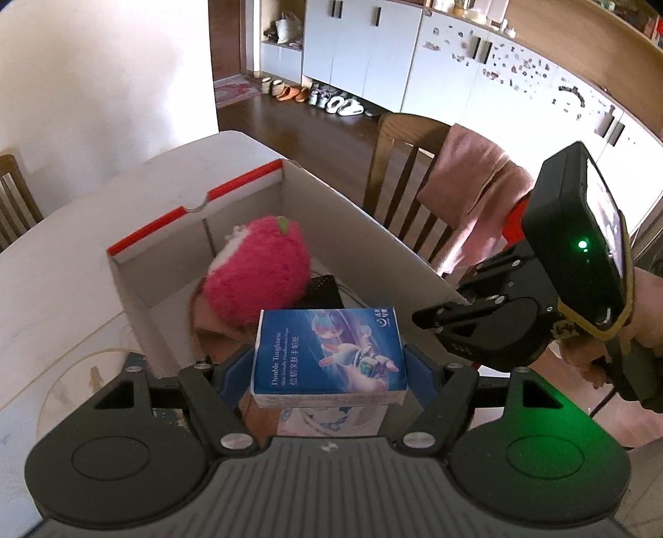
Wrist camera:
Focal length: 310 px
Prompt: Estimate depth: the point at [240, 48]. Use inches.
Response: 91.7 in

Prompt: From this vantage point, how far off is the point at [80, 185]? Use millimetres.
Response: 878 mm

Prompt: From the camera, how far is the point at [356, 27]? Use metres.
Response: 1.591 m

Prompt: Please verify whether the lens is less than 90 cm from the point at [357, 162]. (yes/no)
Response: No

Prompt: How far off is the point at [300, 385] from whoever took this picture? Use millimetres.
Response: 122 mm

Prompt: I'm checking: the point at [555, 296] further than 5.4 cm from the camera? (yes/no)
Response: Yes

